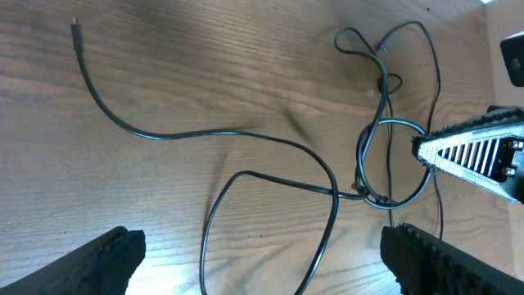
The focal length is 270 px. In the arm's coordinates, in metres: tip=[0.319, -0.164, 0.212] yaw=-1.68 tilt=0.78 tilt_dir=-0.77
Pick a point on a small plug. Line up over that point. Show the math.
Small plug: at (75, 27)
Spot straight below the gripper: (155, 201)
Error right in the picture ≈ -0.086 m
Error up in the picture ≈ 0.170 m
Picture right, in the arm's axes = (cos(yaw), sin(yaw)) = (cos(-1.68), sin(-1.68)) = (-0.109, -0.994)
Picture up, in the arm's axes = (-sin(yaw), cos(yaw)) = (0.994, -0.109)
Move = error right · picture right + error up · picture up = -0.086 · (-0.109, -0.994) + 0.170 · (0.994, -0.109) = (0.178, 0.067) m
Goal = tip + move = (0.319, -0.164) + (0.178, 0.067) = (0.497, -0.097) m
Distance to move = √(0.178² + 0.067²) = 0.190 m
Already lined up (within 0.02 m)? 0.190 ≥ 0.02, so no
